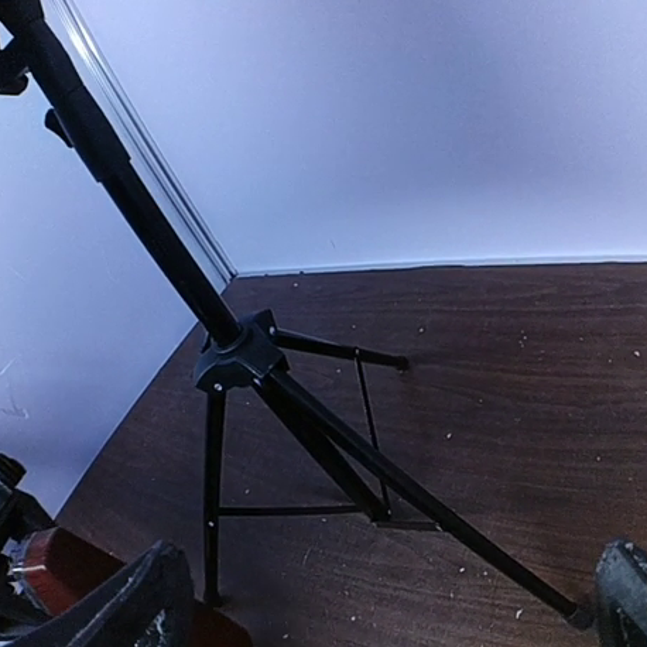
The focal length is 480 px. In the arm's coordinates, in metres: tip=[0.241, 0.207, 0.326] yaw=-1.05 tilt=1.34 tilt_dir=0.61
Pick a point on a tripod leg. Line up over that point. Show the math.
Tripod leg: pixel (281, 382)
Going straight down, the gripper lands: below the image
Error right in the image ≈ -0.094 m
Error up in the image ≈ 0.156 m
Image right, in the arm's axes = (cos(yaw), sin(yaw)) = (cos(-1.05), sin(-1.05)) = (0.498, -0.867)
Image up, in the arm's axes = (-sin(yaw), cos(yaw)) = (0.867, 0.498)
Move = error right × image right + error up × image up = -0.094 × (0.498, -0.867) + 0.156 × (0.867, 0.498) = (0.088, 0.159) m
Goal = tip + move = (0.241, 0.207) + (0.088, 0.159) = (0.329, 0.366) m
Length of the move = √(0.088² + 0.159²) = 0.182 m
Lined up before the move (within 0.02 m)? 0.182 ≥ 0.02, so no
